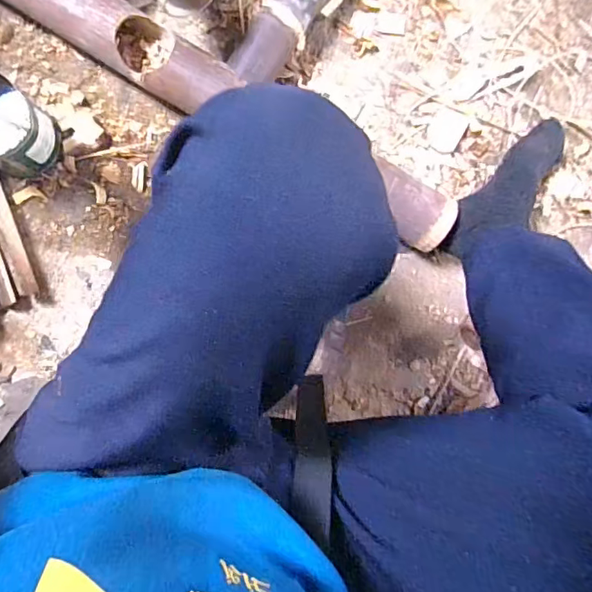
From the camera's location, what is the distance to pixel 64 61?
614mm

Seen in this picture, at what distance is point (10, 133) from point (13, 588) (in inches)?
22.01

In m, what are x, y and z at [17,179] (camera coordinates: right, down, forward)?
(-0.394, -0.166, 0.616)

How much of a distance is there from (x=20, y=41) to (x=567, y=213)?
819mm

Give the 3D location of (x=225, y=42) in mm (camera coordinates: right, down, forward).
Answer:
(-105, -361, 646)

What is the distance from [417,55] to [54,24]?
497mm

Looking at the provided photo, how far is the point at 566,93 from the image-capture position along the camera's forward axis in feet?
2.376

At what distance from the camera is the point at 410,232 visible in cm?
64.4

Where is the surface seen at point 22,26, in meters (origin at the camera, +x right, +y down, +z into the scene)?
(-0.383, -0.376, 0.601)

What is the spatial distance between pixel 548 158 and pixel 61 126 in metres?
0.656

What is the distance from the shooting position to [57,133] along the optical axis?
60.6 centimetres

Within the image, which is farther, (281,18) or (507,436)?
(281,18)

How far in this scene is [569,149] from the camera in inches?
28.65

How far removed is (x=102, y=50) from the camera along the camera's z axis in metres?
0.572

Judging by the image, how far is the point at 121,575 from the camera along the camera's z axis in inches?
9.02

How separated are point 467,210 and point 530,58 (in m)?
0.251

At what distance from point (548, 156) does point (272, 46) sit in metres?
0.391

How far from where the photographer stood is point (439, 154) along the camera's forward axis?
699 mm

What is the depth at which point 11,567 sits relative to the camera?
0.661 feet
